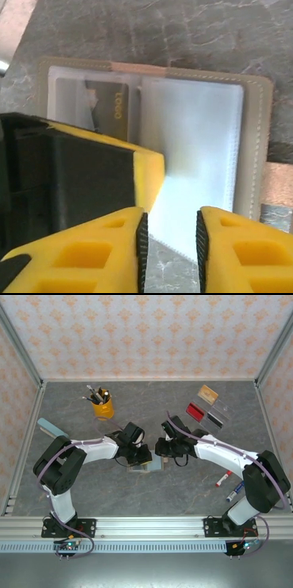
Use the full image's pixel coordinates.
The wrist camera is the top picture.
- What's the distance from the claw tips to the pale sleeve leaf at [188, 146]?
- 7.1 centimetres
